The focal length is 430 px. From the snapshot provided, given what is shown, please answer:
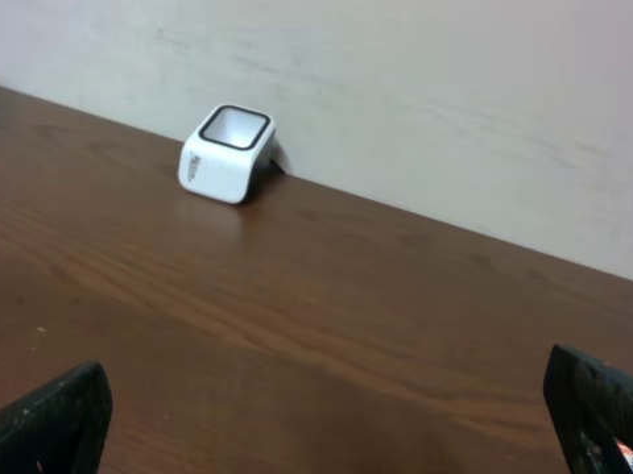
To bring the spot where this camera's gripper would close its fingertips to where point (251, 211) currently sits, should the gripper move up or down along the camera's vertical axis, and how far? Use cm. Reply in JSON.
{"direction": "up", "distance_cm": 6.6}

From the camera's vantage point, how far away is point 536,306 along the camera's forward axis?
47.7 centimetres

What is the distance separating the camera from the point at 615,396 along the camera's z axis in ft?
0.230

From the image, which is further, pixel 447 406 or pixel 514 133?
pixel 514 133

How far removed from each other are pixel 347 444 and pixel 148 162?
445mm

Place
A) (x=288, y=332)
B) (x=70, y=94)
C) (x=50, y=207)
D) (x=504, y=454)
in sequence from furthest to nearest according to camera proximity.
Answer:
(x=70, y=94), (x=50, y=207), (x=288, y=332), (x=504, y=454)

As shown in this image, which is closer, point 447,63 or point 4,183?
point 4,183

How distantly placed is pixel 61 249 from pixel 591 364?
411 millimetres

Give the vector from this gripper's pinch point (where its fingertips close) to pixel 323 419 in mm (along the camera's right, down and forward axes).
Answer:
(5, 90, 197)

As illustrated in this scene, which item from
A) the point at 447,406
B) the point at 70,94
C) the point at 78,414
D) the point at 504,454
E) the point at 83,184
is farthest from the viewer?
the point at 70,94

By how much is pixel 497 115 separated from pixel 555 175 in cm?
10.9

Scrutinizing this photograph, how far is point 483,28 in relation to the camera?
490 millimetres

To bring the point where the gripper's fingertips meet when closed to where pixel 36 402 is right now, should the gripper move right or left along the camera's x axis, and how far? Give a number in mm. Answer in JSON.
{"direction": "left", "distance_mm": 49}

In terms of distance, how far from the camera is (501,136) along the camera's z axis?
53.7 centimetres

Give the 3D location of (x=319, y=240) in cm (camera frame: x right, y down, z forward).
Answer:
(0.4, 0.4, 49.4)

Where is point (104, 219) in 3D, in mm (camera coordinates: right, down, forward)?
(-216, -18, 436)

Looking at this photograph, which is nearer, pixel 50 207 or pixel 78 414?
pixel 78 414

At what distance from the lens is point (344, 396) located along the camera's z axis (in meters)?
0.311

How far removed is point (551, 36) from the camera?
0.475 metres

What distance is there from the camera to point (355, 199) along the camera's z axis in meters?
0.615

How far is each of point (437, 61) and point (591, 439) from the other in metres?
0.516

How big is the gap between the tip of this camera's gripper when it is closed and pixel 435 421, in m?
0.253

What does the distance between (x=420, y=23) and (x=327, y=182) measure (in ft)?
0.787

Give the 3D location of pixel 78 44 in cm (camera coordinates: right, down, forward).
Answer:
(-35.8, -29.1, 63.7)

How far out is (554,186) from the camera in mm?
545

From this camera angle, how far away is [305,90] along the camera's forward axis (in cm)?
57.8

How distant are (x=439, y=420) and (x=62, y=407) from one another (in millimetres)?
292
